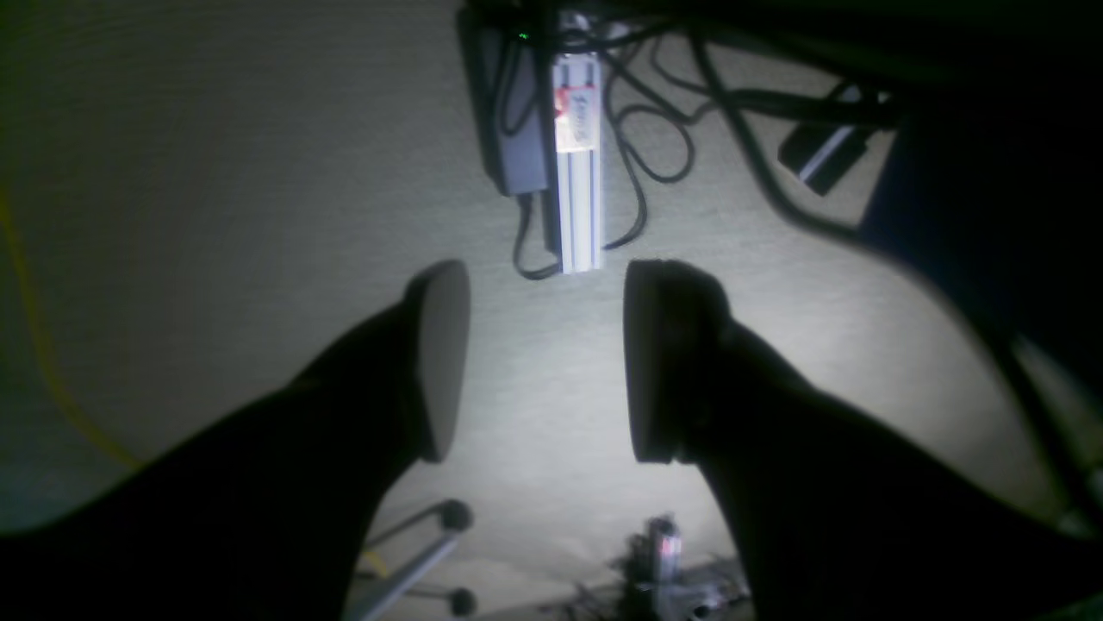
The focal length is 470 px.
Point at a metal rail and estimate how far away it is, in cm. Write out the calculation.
Position in the image: (575, 172)
Endpoints: (576, 54), (577, 272)
Apparent size = sqrt((577 - 576)^2 + (272 - 54)^2) = 218 px
Actual size: about 28.6 cm
Distance from the camera = focal length * actual size / apparent size = 470 * 28.6 / 218 = 61.7 cm
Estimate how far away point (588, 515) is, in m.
1.16
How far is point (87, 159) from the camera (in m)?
0.54
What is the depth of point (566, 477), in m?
1.06
